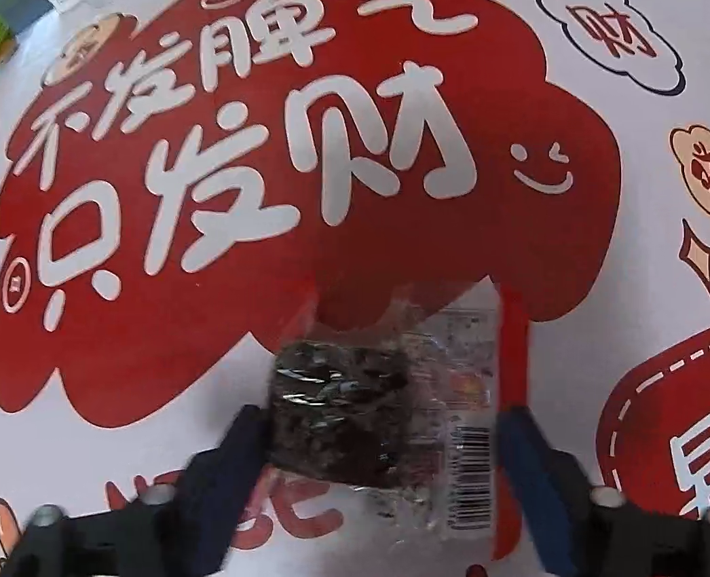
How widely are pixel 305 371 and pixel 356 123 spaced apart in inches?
3.99

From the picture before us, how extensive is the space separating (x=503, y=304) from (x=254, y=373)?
0.277 feet

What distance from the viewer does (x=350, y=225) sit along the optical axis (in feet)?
0.476

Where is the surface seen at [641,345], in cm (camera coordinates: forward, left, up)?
(11.8, -9.8, -1.9)

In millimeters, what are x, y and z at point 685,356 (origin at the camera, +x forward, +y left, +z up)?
(113, -118, -23)

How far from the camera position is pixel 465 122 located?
0.153m

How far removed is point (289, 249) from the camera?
0.477 feet

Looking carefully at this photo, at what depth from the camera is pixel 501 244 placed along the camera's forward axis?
136 millimetres

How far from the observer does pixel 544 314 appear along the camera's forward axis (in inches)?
4.97

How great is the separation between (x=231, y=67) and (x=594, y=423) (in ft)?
0.721

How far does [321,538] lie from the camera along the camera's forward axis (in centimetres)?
11.4

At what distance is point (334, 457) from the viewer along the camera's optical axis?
10.9cm

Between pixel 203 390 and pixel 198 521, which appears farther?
pixel 203 390

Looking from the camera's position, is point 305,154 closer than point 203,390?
No

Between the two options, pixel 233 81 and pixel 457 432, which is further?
pixel 233 81

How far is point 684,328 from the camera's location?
4.58 inches

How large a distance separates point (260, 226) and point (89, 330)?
0.085 meters

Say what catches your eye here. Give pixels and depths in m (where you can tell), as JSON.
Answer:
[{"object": "clear wrapper", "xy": [341, 417]}, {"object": "printed tablecloth", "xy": [313, 71], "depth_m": 0.173}]
